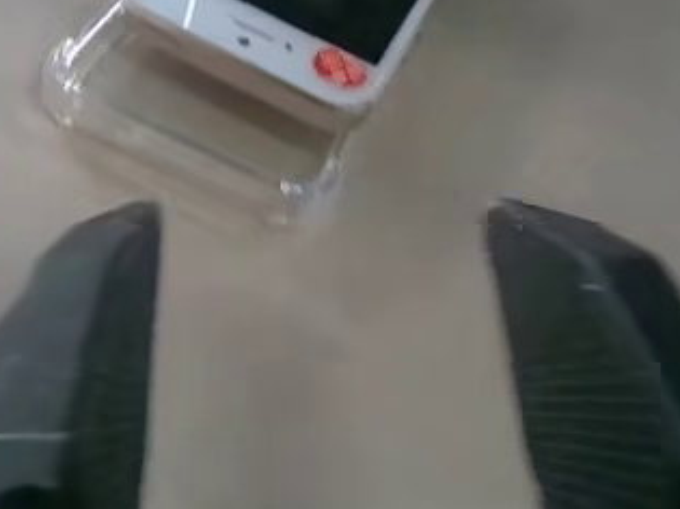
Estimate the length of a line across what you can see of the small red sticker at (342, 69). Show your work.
True span ≈ 1.1 cm
Endpoints: (316, 56), (366, 81)
Apparent span = √((366 − 316)² + (81 − 56)²) = 56 px
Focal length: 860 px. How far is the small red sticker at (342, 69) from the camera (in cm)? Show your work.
Depth = focal length × true span / apparent span = 860 × 1.1 / 56 = 16.9 cm
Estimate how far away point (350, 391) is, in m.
0.129
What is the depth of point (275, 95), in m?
0.166
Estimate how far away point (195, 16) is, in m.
0.167
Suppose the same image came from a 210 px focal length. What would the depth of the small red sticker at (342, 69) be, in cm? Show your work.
Depth = focal length × true span / apparent span = 210 × 1.1 / 56 = 4.1 cm
